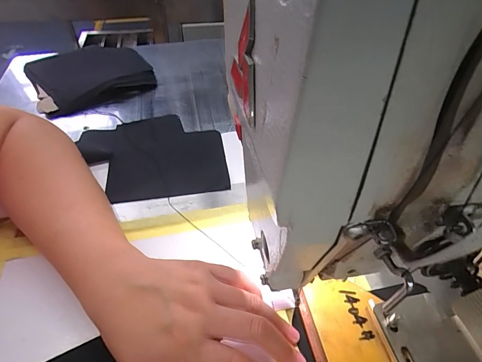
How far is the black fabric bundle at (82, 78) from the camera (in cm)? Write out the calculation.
Opposite edges: (36, 106), (154, 72)
Real size: about 18.9 cm
Size in the image = sqrt((154 - 36)^2 + (106 - 72)^2) = 123 px
Focal length: about 330 px
Distance = focal length * real size / size in the image = 330 * 18.9 / 123 = 50.7 cm
